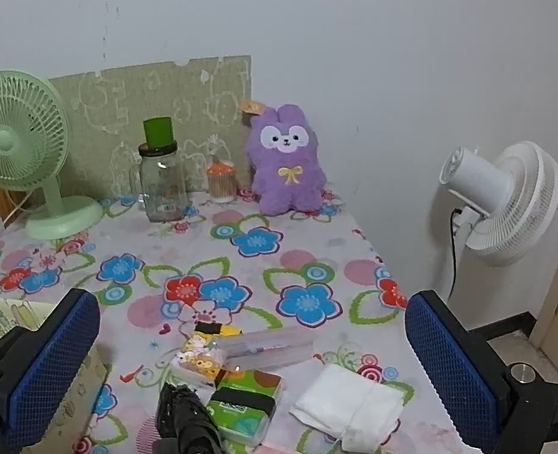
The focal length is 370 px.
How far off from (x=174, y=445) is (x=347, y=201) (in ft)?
2.292

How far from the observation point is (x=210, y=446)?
22.0 centimetres

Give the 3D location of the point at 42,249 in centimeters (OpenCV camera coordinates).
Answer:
(-42.6, 5.1, 57.5)

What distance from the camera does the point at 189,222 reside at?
66.5cm

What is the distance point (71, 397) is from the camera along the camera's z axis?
0.263 meters

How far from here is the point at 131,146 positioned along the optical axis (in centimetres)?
73.4

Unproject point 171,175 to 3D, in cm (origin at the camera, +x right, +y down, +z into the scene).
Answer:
(-19.1, -9.1, 64.0)

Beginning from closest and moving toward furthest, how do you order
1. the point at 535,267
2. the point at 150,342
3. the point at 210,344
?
the point at 210,344 → the point at 150,342 → the point at 535,267

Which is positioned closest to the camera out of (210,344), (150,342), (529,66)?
(210,344)

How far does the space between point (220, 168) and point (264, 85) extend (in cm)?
19.9

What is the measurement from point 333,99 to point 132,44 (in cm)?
43.6

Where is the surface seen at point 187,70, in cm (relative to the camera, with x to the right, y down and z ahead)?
(-18.2, -31.1, 68.1)

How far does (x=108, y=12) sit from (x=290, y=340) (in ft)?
2.242

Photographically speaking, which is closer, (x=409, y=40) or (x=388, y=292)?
(x=388, y=292)

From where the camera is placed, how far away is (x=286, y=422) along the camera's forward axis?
30.8 cm

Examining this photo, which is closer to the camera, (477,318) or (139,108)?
(139,108)

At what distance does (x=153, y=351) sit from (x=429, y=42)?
2.628 ft

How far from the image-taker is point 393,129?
797mm

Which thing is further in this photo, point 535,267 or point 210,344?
point 535,267

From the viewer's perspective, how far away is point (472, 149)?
33.41 inches

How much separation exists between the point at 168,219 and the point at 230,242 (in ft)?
0.483

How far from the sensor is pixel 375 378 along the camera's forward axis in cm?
34.6

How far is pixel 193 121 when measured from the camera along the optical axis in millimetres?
730
